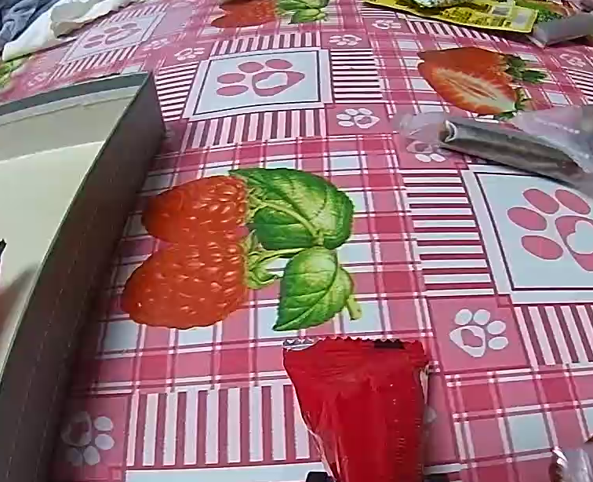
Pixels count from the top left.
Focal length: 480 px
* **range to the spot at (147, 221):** 19.1 cm
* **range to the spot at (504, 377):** 13.3 cm
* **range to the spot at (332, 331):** 14.9 cm
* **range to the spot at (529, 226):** 17.4 cm
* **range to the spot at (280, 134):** 22.3 cm
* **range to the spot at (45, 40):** 34.8 cm
